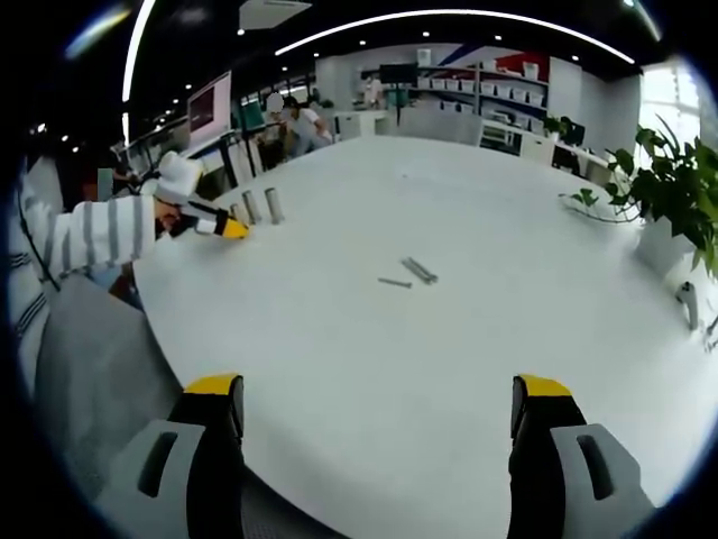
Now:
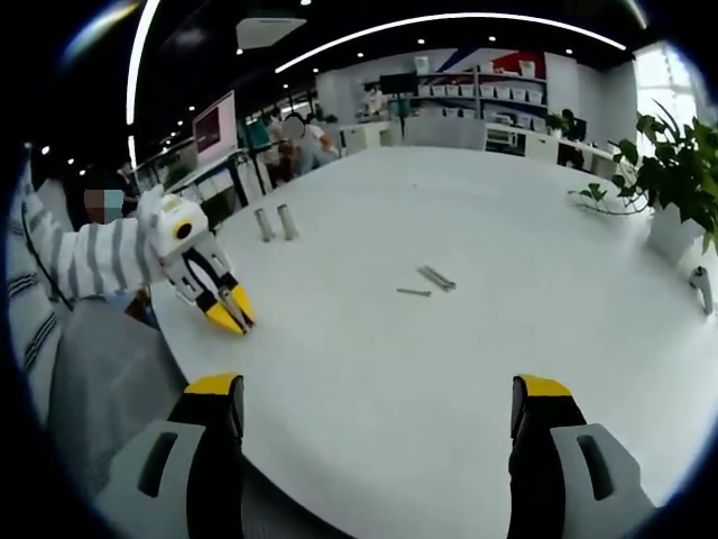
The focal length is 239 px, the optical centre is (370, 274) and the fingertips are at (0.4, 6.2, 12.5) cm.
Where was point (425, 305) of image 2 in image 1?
[409, 298]
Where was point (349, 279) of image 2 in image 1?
[333, 266]
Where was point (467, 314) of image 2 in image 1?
[449, 309]
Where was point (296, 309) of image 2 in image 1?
[280, 294]
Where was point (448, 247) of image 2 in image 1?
[434, 240]
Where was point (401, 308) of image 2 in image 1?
[386, 299]
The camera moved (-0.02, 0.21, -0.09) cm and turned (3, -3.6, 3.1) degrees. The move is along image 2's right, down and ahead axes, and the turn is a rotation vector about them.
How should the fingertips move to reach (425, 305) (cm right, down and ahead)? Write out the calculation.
In image 1: (409, 298)
Lens distortion: small
Without the rotation = (409, 298) rotated by (-3, 3.6, -3.1) degrees = (427, 308)
Disparity in y = 308 − 305 = 3 px, too small to triangulate
Estimated depth ≈ 25.0 cm
Right of the camera ≈ 5.9 cm
Down from the camera ≈ 3.4 cm
From the fingertips = (right, down, depth) − fingertips = (5.9, 3.4, 25.0) − (0.4, 6.2, 12.5) = (5.5, -2.8, 12.5) cm
Between the fingers? no
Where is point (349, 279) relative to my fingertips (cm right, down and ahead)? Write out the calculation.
In image 1: (333, 266)
Lens distortion: small
Without the rotation = (333, 266) rotated by (-3, 3.6, -3.1) degrees = (348, 280)
Disparity in x = 348 − 349 = -1 px, too small to triangulate
Estimated depth ≈ 30.4 cm
Right of the camera = (x − centre x) × depth ÷ focal length = (349 − 370) × 30.4 ÷ 239 = -2.7 cm
Down from the camera = (y − centre y) × depth ÷ focal length = (279 − 274) × 30.4 ÷ 239 = 0.6 cm
From the fingertips = (right, down, depth) − fingertips = (-2.7, 0.6, 30.4) − (0.4, 6.2, 12.5) = (-3.1, -5.6, 17.9) cm
Between the fingers? no
